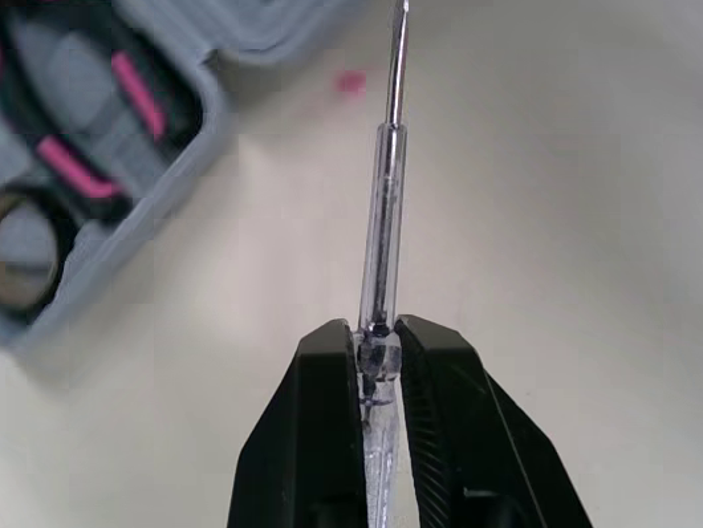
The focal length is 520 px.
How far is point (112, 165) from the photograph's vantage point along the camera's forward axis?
0.160 m

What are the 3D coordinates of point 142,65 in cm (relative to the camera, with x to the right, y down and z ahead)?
(-6.0, -5.7, 14.9)

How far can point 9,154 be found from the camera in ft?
0.543

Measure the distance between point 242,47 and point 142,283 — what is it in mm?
81

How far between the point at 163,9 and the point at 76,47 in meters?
0.032

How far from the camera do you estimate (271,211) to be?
0.524ft

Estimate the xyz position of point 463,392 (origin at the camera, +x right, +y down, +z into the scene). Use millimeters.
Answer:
(15, 17, 71)

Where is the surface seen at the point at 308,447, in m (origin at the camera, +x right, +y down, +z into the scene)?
(-0.005, 0.022, 0.062)

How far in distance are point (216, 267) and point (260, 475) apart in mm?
111

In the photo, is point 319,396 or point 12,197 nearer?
point 319,396

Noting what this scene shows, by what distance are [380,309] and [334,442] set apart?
0.040m

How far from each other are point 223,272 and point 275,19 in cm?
7.5

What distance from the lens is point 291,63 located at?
0.507ft

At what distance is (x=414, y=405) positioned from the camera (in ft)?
0.271

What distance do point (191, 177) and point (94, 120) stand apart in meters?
0.035

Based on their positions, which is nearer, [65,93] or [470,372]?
[470,372]

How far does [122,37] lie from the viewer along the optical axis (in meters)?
0.151

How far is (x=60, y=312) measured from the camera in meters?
0.166

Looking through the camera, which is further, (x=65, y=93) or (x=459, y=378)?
(x=65, y=93)

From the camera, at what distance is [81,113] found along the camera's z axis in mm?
159

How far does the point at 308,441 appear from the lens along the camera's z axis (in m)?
0.062
